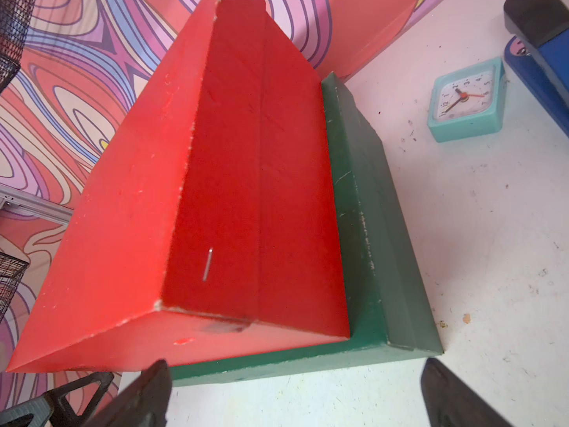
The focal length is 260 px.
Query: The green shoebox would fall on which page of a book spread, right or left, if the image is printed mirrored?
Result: Left
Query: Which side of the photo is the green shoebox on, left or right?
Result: Right
